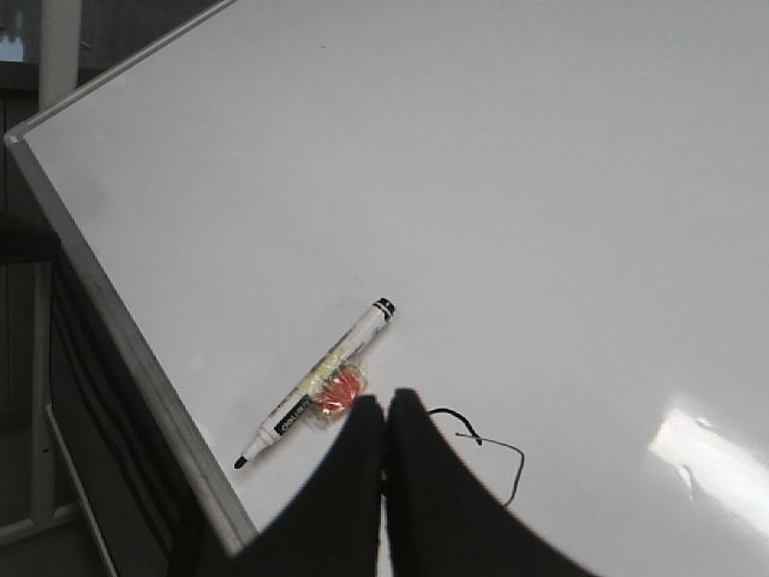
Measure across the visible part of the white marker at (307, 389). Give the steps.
Physical span ≈ 14.1 cm
Edge pixels: (235, 467), (390, 303)
Apparent span = √((390 - 235)² + (467 - 303)²) = 226 px
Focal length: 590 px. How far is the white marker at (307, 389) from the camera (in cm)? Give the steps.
Depth = focal length · physical span / apparent span = 590 · 14.1 / 226 = 36.8 cm
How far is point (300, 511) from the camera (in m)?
0.073
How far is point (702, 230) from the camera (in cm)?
39.2
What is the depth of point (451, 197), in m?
0.457
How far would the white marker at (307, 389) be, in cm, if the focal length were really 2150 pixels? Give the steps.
Depth = focal length · physical span / apparent span = 2150 · 14.1 / 226 = 134.1 cm
